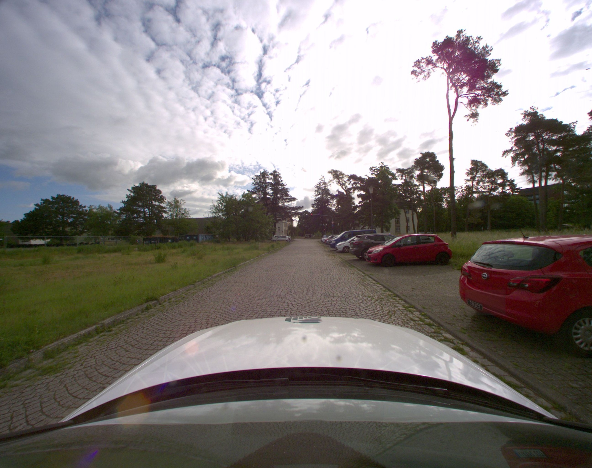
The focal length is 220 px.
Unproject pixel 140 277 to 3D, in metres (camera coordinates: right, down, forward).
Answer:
(-5.98, 1.64, 8.31)

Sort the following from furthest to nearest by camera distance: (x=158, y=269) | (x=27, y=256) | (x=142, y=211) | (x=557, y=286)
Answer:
(x=142, y=211) → (x=27, y=256) → (x=158, y=269) → (x=557, y=286)

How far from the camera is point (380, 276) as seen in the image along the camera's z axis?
8219mm

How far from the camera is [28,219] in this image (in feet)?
215

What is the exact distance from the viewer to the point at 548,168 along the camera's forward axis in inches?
1478

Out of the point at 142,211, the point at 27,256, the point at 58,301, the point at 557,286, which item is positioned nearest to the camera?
the point at 557,286

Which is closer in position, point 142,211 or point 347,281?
point 347,281

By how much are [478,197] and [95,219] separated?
4548 inches

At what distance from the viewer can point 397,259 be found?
34.1 feet

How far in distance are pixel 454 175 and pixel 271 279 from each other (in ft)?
82.7

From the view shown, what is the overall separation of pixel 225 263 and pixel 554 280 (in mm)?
11396

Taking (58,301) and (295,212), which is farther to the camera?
(295,212)

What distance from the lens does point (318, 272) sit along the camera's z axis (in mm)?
8944

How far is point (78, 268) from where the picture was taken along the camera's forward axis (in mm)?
12202

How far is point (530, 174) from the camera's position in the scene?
129 feet

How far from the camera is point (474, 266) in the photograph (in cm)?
384

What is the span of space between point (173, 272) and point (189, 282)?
2837 millimetres

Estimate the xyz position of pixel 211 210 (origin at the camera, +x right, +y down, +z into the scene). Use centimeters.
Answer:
(-1760, -425, 4374)

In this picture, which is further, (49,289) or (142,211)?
(142,211)

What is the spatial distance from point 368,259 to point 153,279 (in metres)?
9.33

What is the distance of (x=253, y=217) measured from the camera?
42878 millimetres

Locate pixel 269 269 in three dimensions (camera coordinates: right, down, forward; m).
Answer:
(-1.46, 1.73, 10.68)

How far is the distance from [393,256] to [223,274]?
7.73 metres
